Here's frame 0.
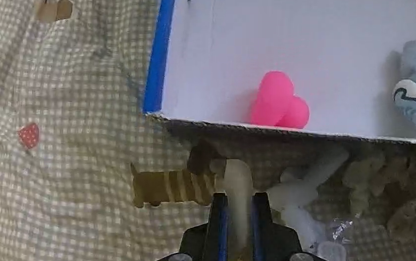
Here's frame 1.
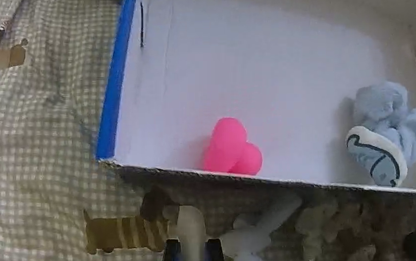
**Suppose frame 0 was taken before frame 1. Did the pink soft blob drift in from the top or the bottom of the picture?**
The top.

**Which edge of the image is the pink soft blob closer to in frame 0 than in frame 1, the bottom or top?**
Top.

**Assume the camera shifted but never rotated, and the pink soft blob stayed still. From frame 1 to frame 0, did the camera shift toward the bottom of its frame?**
Yes.

